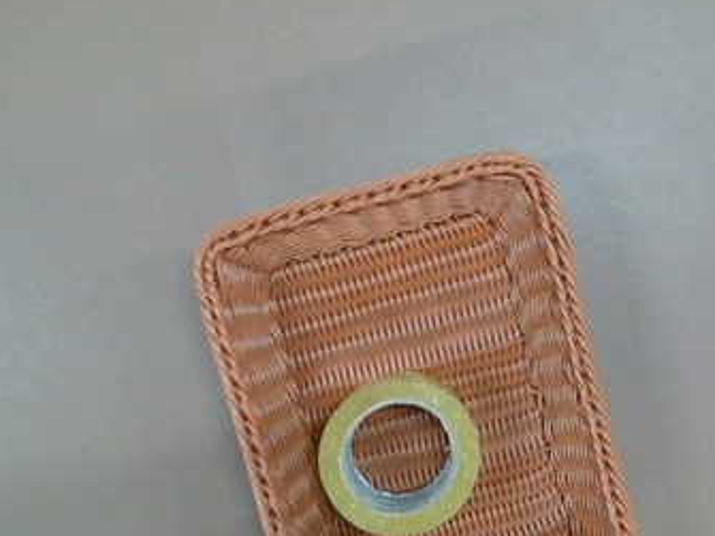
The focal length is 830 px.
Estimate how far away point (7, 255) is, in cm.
58.9
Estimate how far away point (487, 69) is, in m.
0.585
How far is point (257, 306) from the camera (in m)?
0.584
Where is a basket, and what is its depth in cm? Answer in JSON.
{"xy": [434, 272], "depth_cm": 59.7}
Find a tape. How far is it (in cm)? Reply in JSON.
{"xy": [395, 515], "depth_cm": 59.0}
